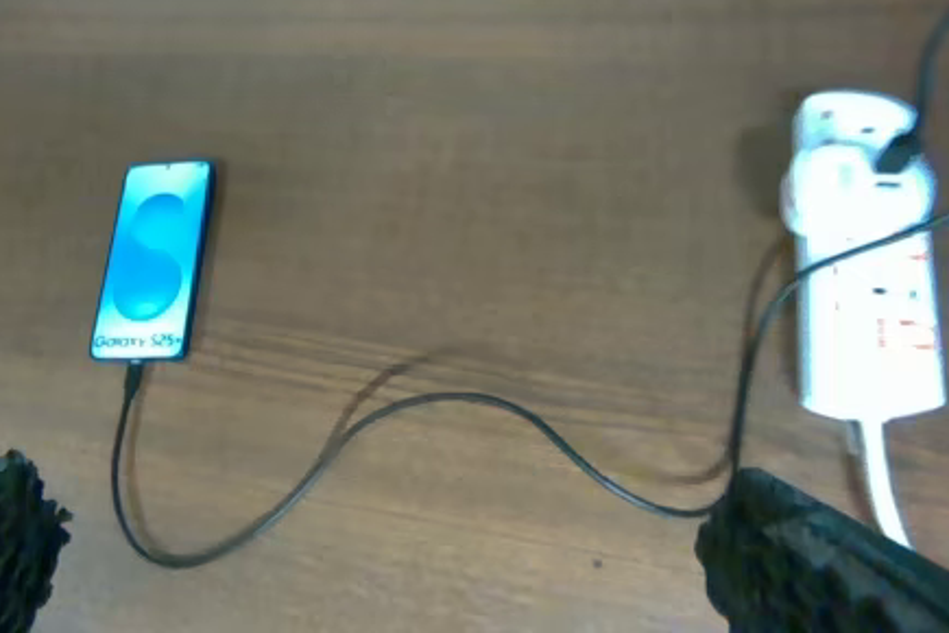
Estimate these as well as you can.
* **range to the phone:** 55.3 cm
